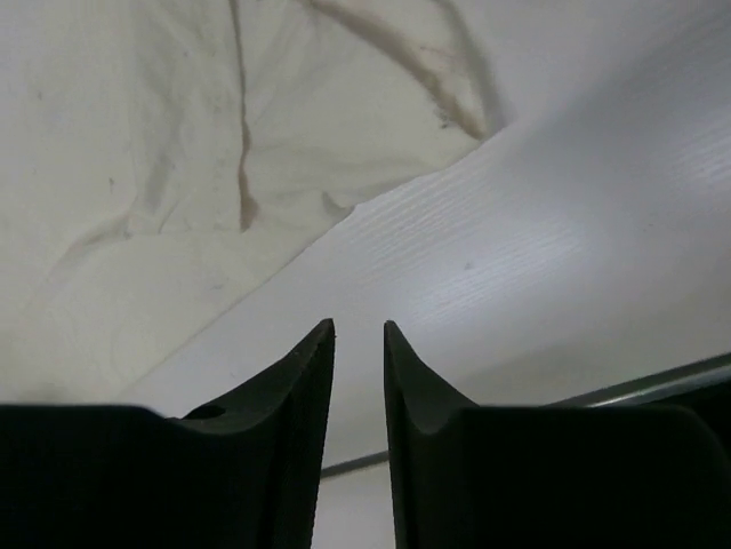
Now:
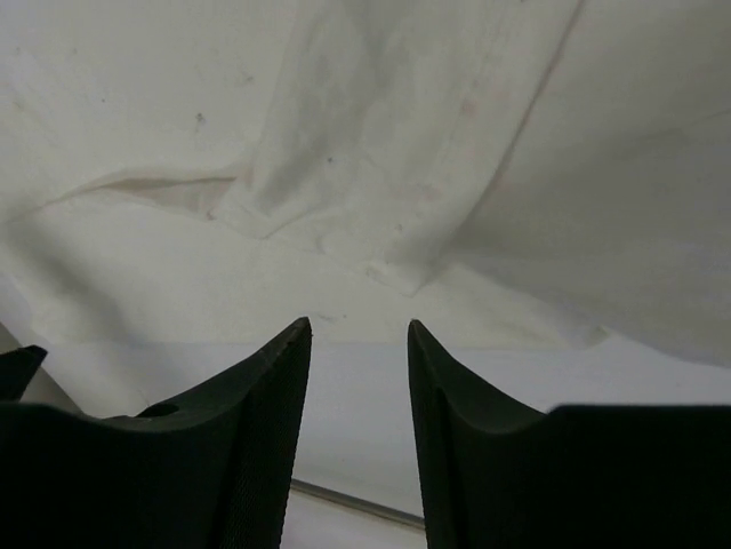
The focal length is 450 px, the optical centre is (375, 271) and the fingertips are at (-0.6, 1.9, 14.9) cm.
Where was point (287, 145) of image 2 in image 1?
[144, 162]
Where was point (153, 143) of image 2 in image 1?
[89, 208]
